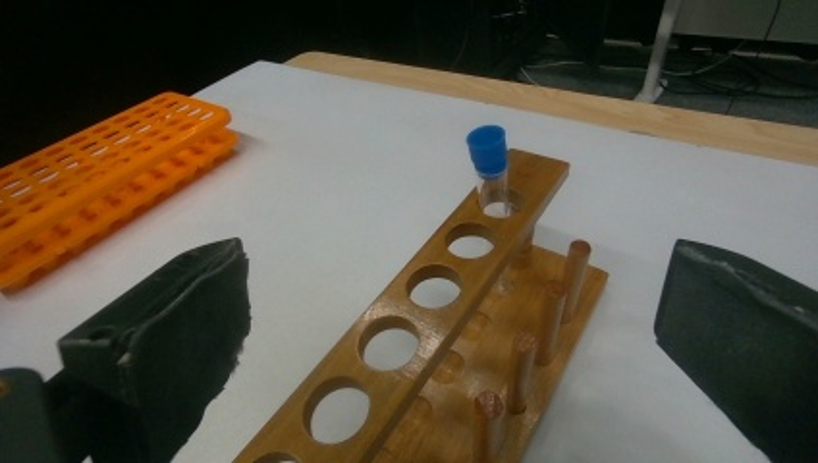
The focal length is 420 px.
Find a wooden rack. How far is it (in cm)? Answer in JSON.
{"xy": [458, 404], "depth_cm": 20.6}
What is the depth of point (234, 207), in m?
0.378
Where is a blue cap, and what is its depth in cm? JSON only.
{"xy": [487, 137], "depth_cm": 17.3}
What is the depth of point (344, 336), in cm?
15.8
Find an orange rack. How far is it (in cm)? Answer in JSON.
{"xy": [83, 186], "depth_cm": 34.7}
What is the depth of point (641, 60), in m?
1.824
